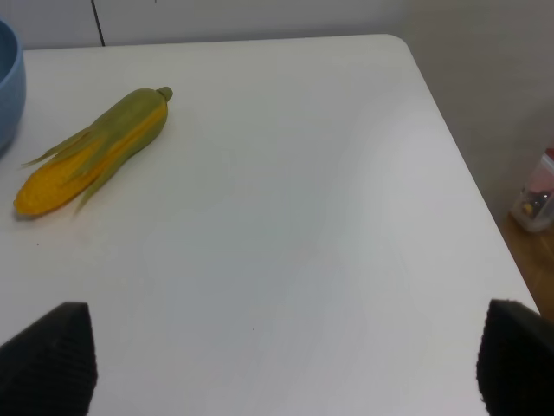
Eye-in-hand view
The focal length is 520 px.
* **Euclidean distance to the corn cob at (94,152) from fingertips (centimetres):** 41.2
